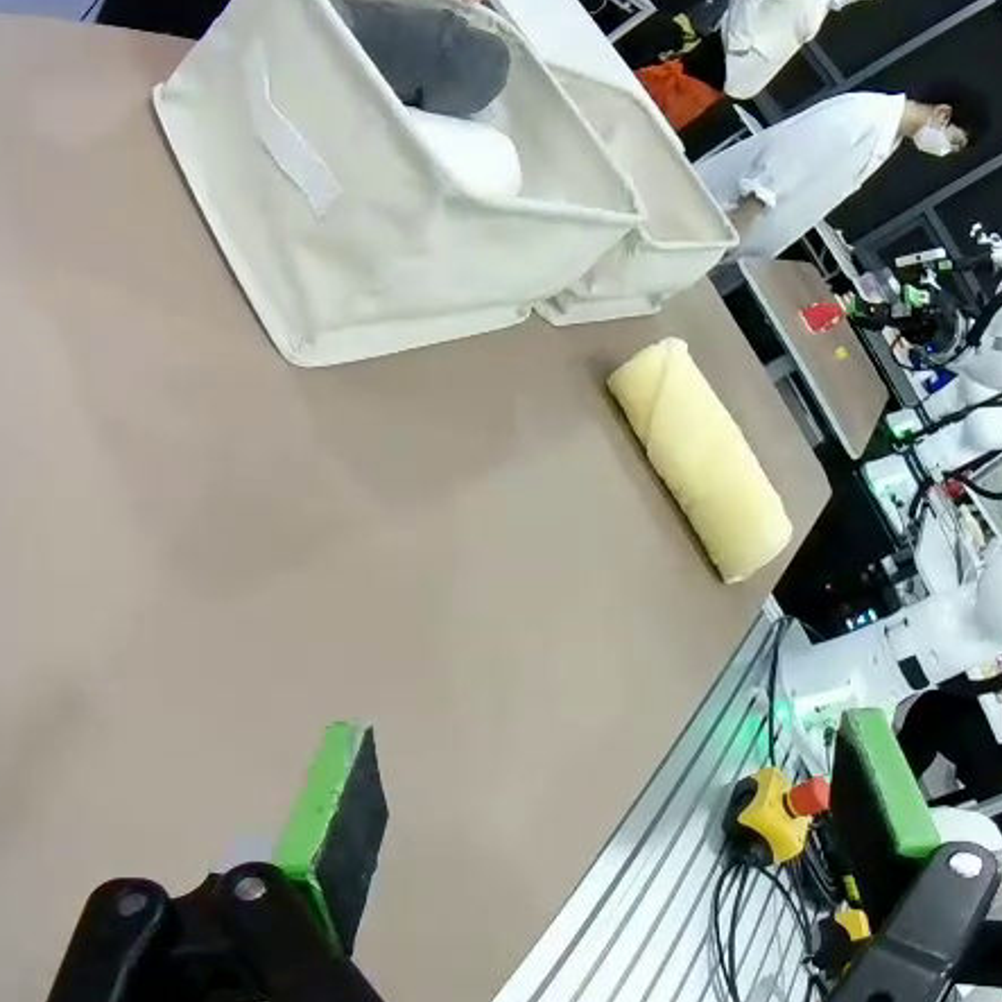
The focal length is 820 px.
Looking through the camera, the dark grey towel at (444, 66) is about 19.5 inches away.
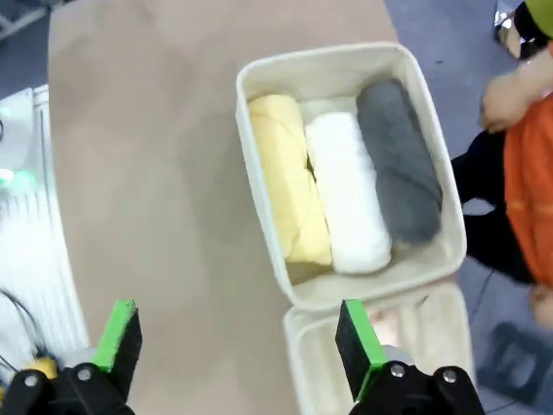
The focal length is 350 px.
Looking through the camera, the yellow towel at (276, 113) is about 16.7 inches away.
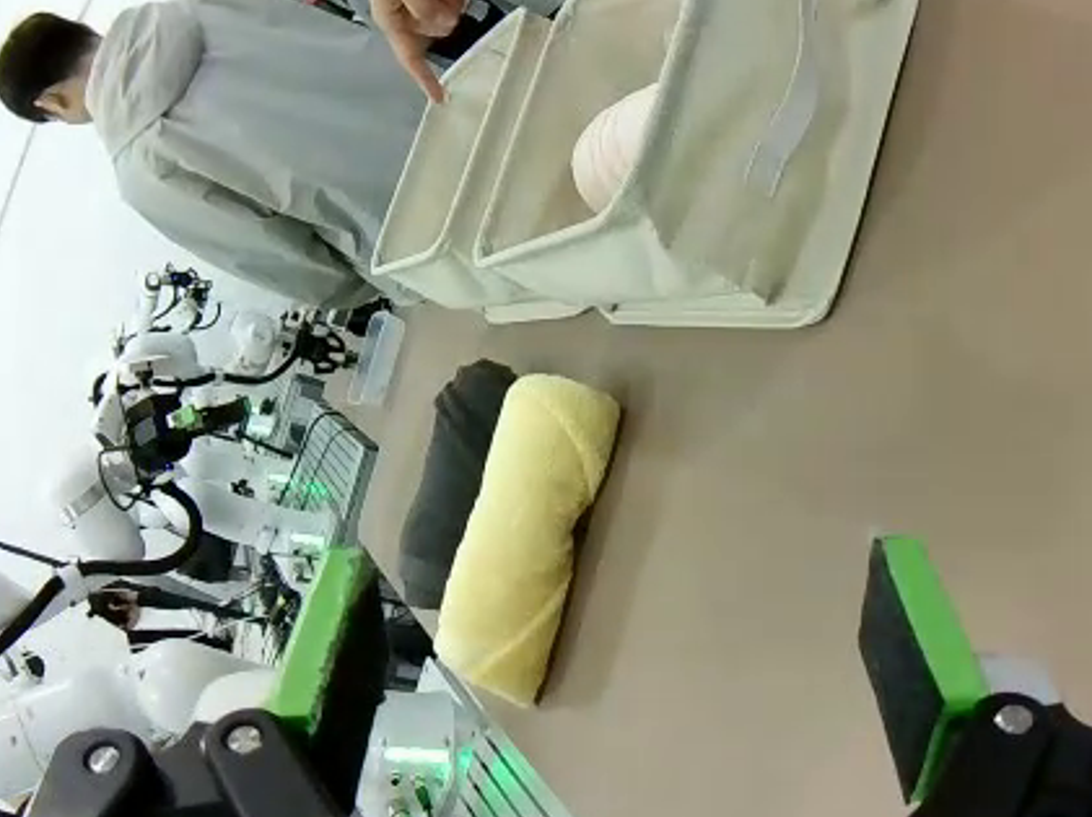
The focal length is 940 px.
Looking through the camera, the yellow towel is about 23.9 inches away.
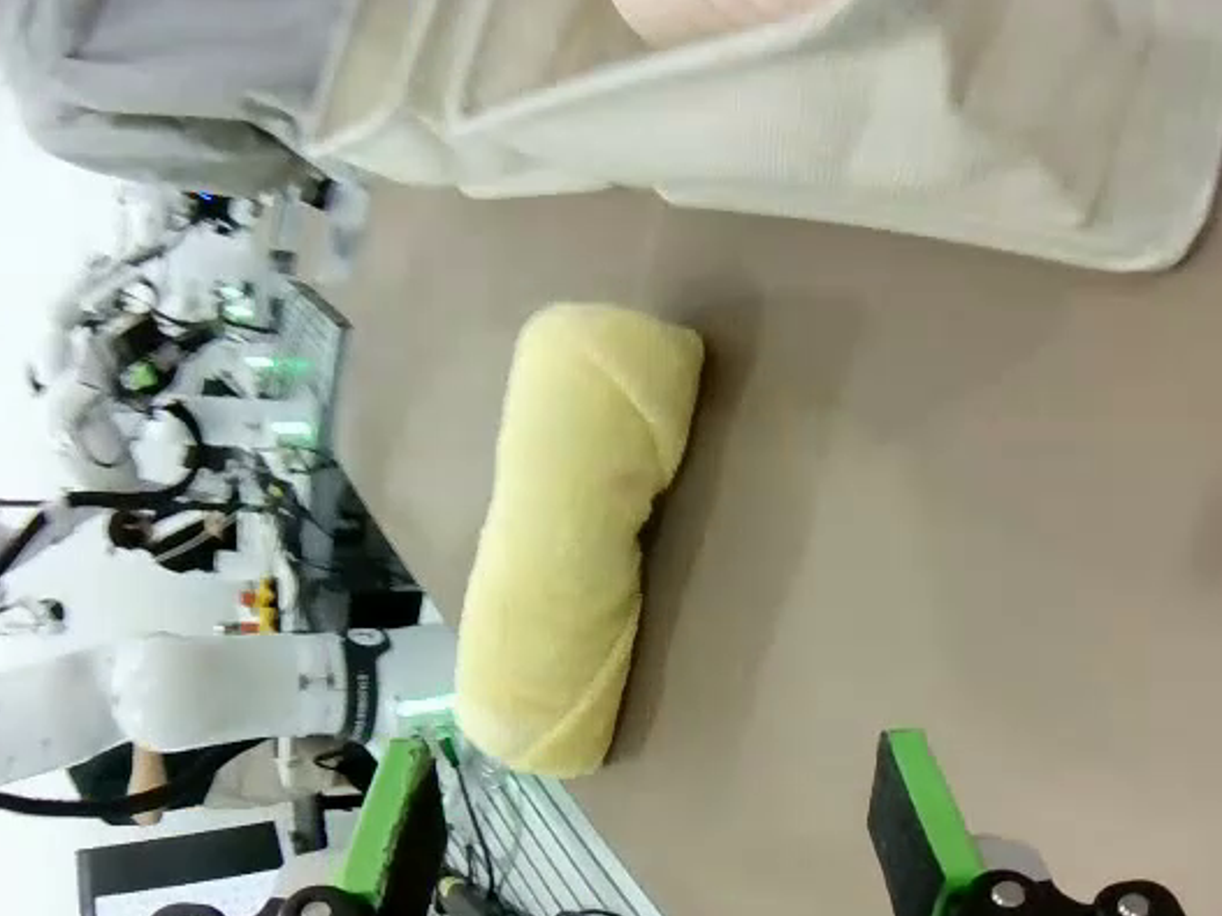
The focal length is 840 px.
Looking through the camera, the yellow towel is about 12.9 inches away.
